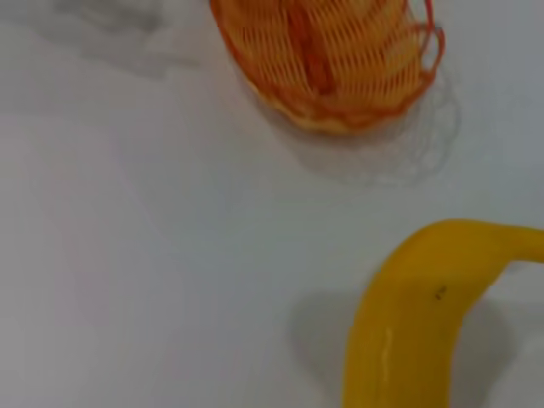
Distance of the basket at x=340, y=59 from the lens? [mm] The basket at x=340, y=59 sits about 317mm away.
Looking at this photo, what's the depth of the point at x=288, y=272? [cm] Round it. Its depth is about 25cm.
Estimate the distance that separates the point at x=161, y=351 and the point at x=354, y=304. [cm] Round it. Straight line: 9cm.
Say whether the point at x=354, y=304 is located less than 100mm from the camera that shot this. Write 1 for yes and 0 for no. 0
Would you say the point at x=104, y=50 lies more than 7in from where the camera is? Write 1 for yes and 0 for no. 1
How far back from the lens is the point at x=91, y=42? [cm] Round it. Around 32cm.
